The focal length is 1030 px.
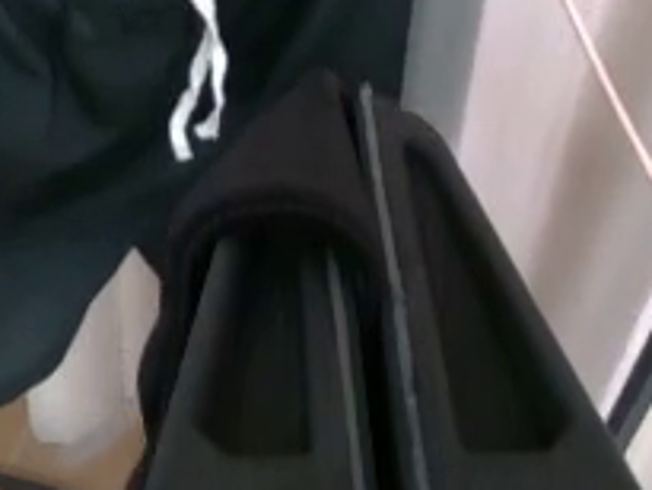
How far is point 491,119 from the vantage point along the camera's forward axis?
83.5 centimetres

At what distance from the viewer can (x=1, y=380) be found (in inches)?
30.04

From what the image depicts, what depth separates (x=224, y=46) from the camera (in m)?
0.655

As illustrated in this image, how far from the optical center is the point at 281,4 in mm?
673

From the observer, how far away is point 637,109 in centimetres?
85.2

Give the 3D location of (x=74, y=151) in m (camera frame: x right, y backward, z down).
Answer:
(-0.158, -0.641, -0.059)

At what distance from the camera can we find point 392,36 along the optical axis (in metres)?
0.759

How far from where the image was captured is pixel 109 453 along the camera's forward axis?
4.728 feet

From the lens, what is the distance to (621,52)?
825mm

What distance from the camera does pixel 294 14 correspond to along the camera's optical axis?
681 millimetres

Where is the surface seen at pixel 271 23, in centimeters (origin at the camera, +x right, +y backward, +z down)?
(-3.6, -68.0, -14.7)
